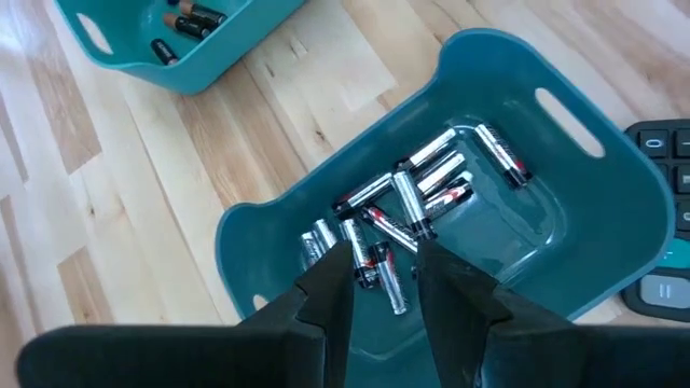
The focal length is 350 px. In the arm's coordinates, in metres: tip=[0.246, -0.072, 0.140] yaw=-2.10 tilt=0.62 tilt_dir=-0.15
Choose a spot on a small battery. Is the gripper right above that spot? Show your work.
Small battery: at (380, 251)
Where the gripper would land: (419, 268)
Offset right in the picture ≈ -0.025 m
Offset up in the picture ≈ 0.011 m
Picture right, in the arm's axes = (cos(yaw), sin(yaw)) = (cos(-2.10), sin(-2.10)) = (-0.505, -0.863)
Picture up, in the arm's axes = (-sin(yaw), cos(yaw)) = (0.863, -0.505)
Move = offset right * picture right + offset up * picture up = -0.025 * (-0.505, -0.863) + 0.011 * (0.863, -0.505) = (0.022, 0.016) m
New position = tip + move = (0.246, -0.072) + (0.022, 0.016) = (0.268, -0.056) m
Length of the move = sqrt(0.022^2 + 0.016^2) = 0.027 m
Lined up (within 0.02 m)? 0.027 >= 0.02, so no
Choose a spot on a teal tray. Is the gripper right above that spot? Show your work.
Teal tray: at (568, 236)
Where the gripper would land: (419, 268)
Offset right in the picture ≈ 0.093 m
Offset up in the picture ≈ 0.019 m
Picture right, in the arm's axes = (cos(yaw), sin(yaw)) = (cos(-2.10), sin(-2.10)) = (-0.505, -0.863)
Picture up, in the arm's axes = (-sin(yaw), cos(yaw)) = (0.863, -0.505)
Move = offset right * picture right + offset up * picture up = 0.093 * (-0.505, -0.863) + 0.019 * (0.863, -0.505) = (-0.031, -0.090) m
New position = tip + move = (0.246, -0.072) + (-0.031, -0.090) = (0.215, -0.162) m
Length of the move = sqrt((-0.031)^2 + (-0.090)^2) = 0.095 m
Lined up (within 0.02 m)? 0.095 >= 0.02, so no
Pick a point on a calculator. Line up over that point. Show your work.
Calculator: at (658, 295)
Where the gripper would land: (419, 268)
Offset right in the picture ≈ 0.132 m
Offset up in the picture ≈ -0.016 m
Picture right, in the arm's axes = (cos(yaw), sin(yaw)) = (cos(-2.10), sin(-2.10)) = (-0.505, -0.863)
Picture up, in the arm's axes = (-sin(yaw), cos(yaw)) = (0.863, -0.505)
Move = offset right * picture right + offset up * picture up = 0.132 * (-0.505, -0.863) + (-0.016) * (0.863, -0.505) = (-0.080, -0.106) m
New position = tip + move = (0.246, -0.072) + (-0.080, -0.106) = (0.166, -0.178) m
Length of the move = sqrt((-0.080)^2 + (-0.106)^2) = 0.133 m
Lined up already (within 0.02 m)? 0.133 >= 0.02, so no
